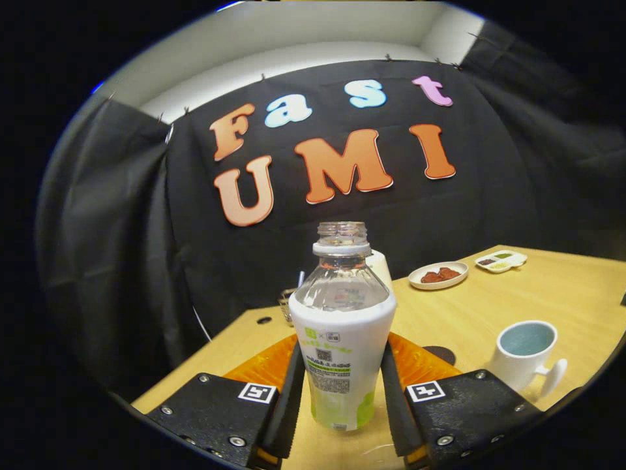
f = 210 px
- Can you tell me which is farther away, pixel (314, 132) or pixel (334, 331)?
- pixel (314, 132)
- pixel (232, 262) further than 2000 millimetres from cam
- no
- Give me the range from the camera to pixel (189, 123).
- 929 millimetres
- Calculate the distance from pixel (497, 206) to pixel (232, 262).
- 1188 millimetres
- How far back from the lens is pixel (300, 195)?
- 804 millimetres
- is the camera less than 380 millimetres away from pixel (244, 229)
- no
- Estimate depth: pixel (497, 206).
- 670 millimetres
